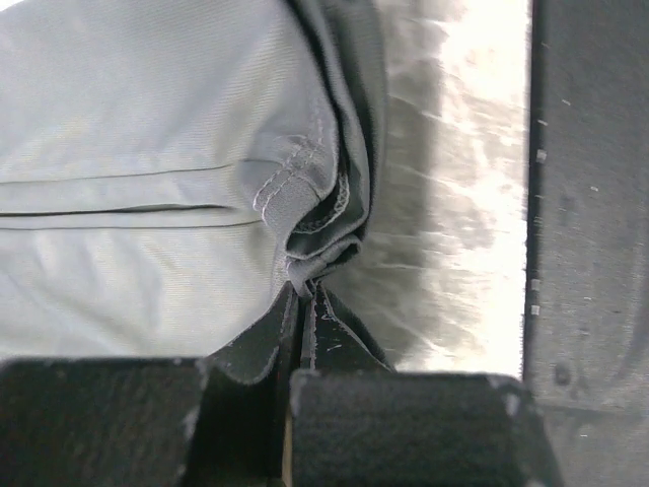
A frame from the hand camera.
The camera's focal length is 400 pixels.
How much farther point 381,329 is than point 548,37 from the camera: 43 millimetres.
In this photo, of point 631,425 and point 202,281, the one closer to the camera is point 631,425.
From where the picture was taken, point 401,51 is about 167 millimetres away.
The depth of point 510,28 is 153 millimetres.
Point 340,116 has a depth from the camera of 151 millimetres.
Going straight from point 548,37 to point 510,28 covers 14 millimetres.
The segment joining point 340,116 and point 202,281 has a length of 118 millimetres.
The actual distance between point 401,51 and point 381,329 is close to 125 millimetres.
